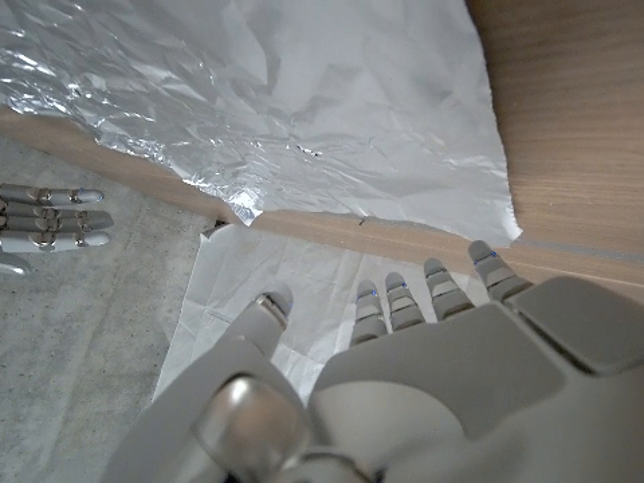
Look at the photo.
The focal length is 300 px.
What is the distance between the camera and the spot at pixel (195,20) in meters?
0.155 meters
Is the distance from the camera to the spot at pixel (195,273) smaller than the distance from the camera to the spot at pixel (358,238)? True or false?
false
From this vantage point, how far off is the spot at pixel (486,201) in meters?
0.209 meters
Depth of the spot at pixel (564,255) from the viewer in meters?
0.274 meters
What distance separates the spot at pixel (75,379) from the spot at pixel (564,255) in meters?
1.134 meters
Straight-line distance, the spot at pixel (195,20) to the spot at pixel (251,142) in meters?
0.121 meters
